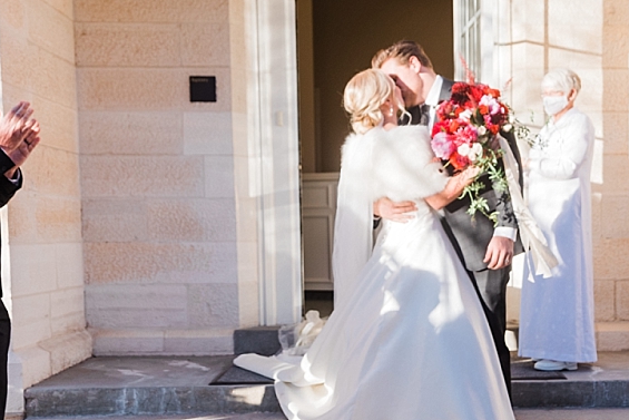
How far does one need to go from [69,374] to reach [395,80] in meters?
2.66

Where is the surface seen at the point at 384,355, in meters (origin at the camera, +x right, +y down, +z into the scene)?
(0.31, 0.63, 3.57)

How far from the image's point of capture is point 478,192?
384 cm

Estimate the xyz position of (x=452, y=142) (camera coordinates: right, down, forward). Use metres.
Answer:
(0.63, -0.31, 3.65)

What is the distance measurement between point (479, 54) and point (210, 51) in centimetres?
185

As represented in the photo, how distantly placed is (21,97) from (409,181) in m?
2.50

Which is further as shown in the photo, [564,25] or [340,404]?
[564,25]

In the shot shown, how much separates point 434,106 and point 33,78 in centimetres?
243

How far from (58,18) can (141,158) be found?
1059mm

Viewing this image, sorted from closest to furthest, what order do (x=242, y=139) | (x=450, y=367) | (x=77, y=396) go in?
(x=450, y=367)
(x=77, y=396)
(x=242, y=139)

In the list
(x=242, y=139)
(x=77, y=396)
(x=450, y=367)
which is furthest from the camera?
(x=242, y=139)

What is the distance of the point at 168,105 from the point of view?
5.73 metres

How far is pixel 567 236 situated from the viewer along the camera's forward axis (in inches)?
188

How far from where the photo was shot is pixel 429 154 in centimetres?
366

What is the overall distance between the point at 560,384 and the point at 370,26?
222 inches

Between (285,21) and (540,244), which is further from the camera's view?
(285,21)

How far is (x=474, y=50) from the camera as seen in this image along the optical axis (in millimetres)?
5462

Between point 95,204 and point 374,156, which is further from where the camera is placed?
point 95,204

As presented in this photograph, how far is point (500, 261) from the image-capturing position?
3.85m

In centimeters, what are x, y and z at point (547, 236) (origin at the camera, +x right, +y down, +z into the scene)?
(141, 16, 482)

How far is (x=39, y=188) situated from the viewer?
512 centimetres

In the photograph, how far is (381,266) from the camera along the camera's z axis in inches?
147

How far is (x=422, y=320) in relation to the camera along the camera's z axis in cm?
353
